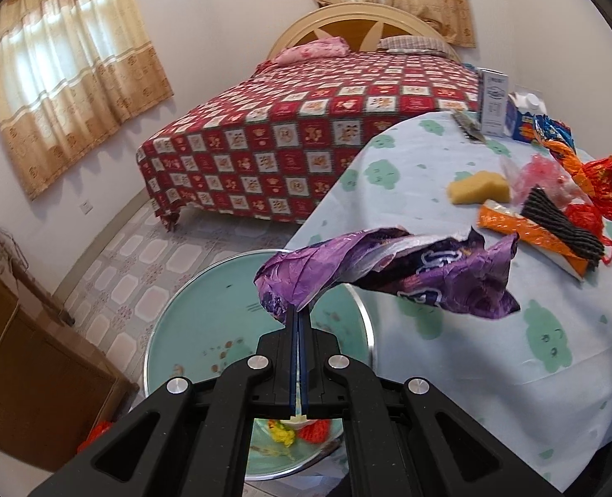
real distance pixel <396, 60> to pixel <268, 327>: 1.695 m
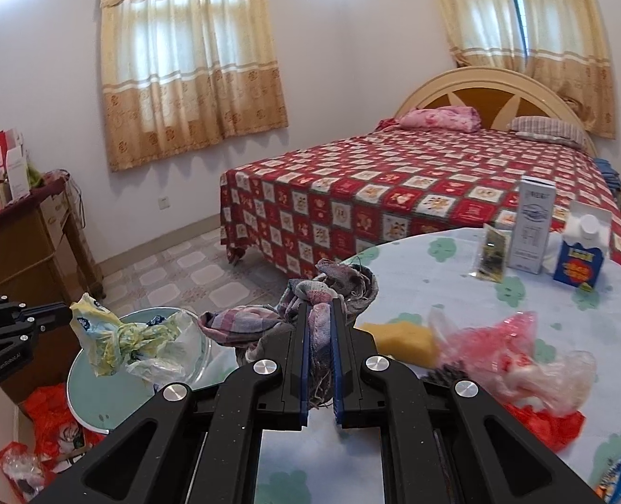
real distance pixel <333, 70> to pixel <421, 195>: 2.553 m
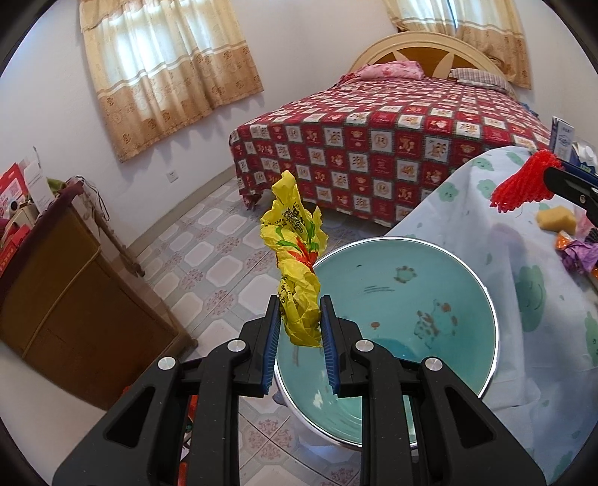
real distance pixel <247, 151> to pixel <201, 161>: 0.890 m
